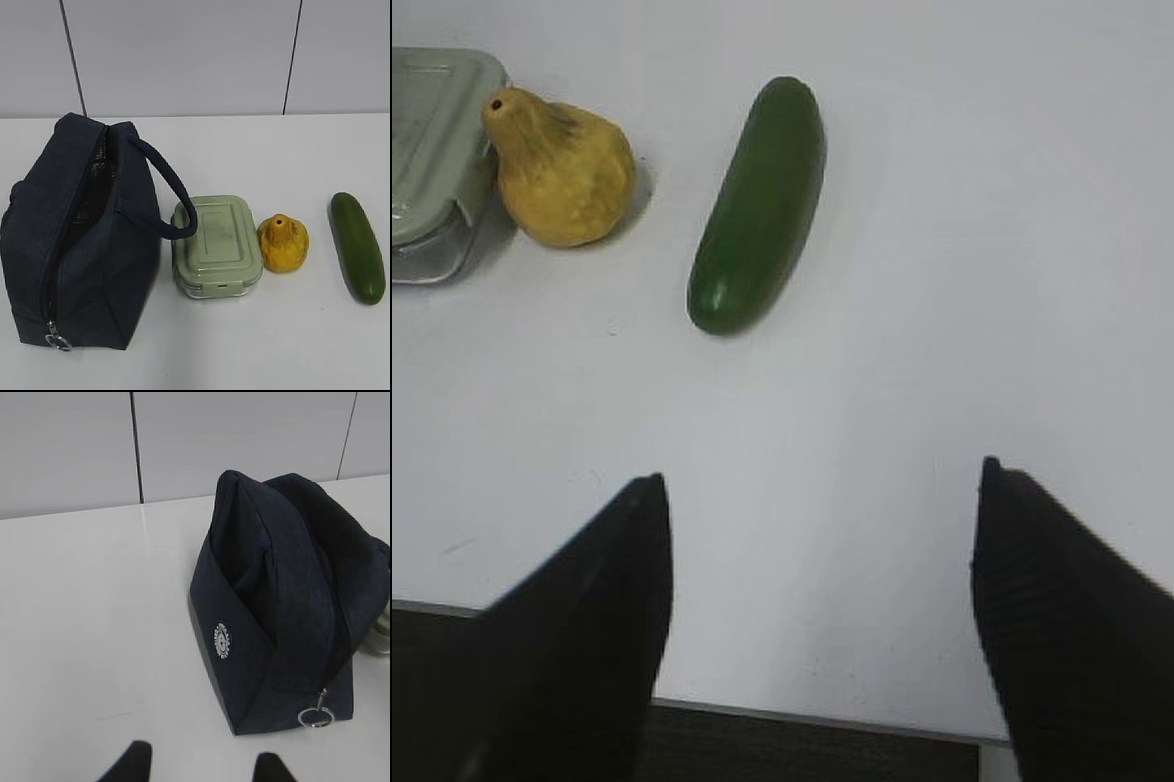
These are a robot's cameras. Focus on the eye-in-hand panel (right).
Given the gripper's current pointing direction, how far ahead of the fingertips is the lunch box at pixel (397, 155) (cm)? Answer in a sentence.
Moving straight along its axis, the tool tip reaches the level of the lunch box at pixel (397, 155) after 30.5 centimeters.
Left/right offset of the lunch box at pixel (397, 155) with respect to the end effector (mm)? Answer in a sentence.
The lateral shift required before the jaws line up with the lunch box at pixel (397, 155) is 202 millimeters to the left.
